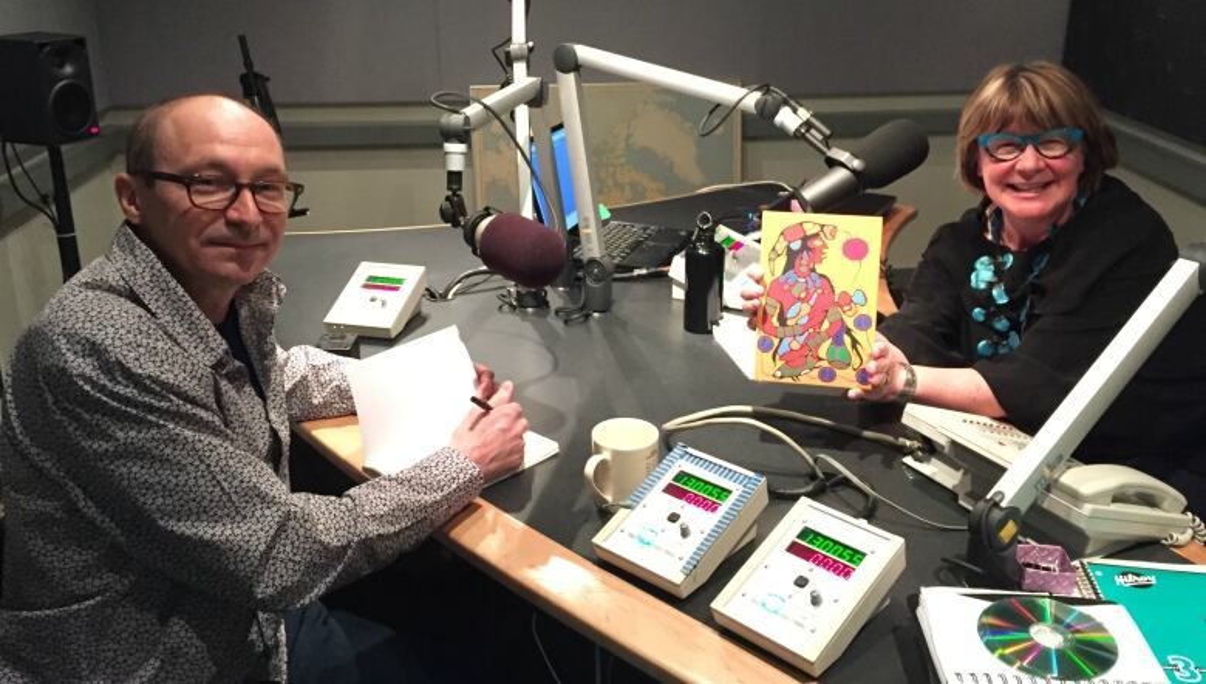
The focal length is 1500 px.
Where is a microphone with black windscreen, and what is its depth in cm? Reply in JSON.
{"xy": [866, 164], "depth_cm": 178.4}
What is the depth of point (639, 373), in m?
1.96
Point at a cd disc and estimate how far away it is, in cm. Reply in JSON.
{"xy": [1047, 638], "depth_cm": 139.4}
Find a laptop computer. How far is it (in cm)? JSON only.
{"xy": [614, 231], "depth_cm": 252.4}
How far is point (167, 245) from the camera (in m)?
1.59
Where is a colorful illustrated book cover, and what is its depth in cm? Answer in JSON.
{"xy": [818, 297], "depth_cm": 178.5}
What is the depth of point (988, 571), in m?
1.51
